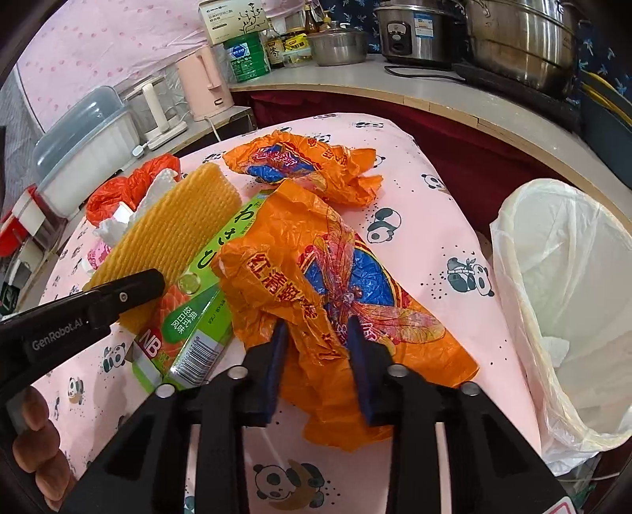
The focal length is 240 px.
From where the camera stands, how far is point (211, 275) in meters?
0.14

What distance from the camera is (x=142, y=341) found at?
12.0 cm

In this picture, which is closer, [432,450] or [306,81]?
[432,450]

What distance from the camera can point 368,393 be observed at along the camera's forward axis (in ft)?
0.23

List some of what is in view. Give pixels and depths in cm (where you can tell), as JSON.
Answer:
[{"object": "crumpled orange plastic bag", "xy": [339, 277], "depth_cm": 10.8}, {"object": "white liner", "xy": [564, 308]}]

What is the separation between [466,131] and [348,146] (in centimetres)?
17.4

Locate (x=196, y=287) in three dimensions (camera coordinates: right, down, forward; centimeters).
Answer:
(-7.3, 1.3, 13.4)

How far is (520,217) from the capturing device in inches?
5.75

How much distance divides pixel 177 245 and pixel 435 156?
1.372ft

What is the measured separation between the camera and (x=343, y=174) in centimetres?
15.2

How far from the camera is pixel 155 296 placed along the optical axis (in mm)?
125

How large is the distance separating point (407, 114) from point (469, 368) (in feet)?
1.18

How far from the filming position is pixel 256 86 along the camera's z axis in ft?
1.75

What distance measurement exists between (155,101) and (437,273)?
77.3 cm

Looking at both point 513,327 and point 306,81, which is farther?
point 306,81

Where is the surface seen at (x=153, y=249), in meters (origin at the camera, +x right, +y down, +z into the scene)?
(-0.104, -0.011, 0.130)

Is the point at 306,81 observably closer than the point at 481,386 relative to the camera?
No

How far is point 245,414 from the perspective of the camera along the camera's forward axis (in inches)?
2.45
